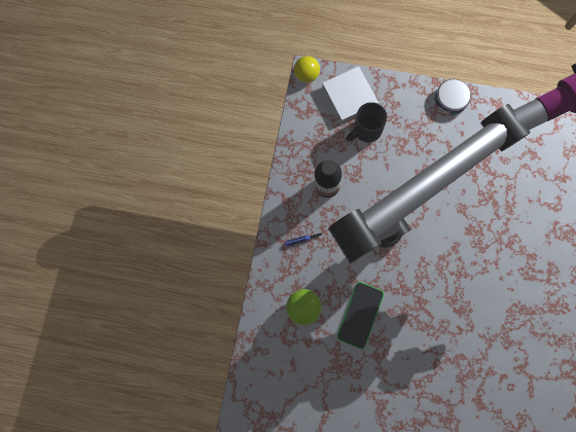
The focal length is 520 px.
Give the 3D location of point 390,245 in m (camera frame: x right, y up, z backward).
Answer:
(0.240, -0.068, -1.215)

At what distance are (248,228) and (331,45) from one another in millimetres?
805

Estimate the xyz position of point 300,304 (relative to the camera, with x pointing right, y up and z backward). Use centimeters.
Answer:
(2.9, -19.7, -116.5)

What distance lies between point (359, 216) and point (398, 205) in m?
0.072

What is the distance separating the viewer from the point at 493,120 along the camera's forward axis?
0.927m

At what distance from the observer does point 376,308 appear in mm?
1219

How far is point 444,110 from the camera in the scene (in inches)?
50.19

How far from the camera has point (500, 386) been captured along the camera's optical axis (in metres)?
1.183

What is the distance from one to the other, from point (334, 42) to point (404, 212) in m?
1.385

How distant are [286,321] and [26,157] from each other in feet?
4.546

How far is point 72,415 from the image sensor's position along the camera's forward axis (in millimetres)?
1882

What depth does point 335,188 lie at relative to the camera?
1.197 m

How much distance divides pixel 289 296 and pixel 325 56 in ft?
3.887

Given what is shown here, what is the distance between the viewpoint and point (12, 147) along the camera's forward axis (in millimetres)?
2057

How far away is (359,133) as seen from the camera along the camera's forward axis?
4.115 feet

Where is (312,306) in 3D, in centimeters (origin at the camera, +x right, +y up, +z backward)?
(5.5, -19.9, -116.7)

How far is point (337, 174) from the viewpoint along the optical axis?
1.136 meters
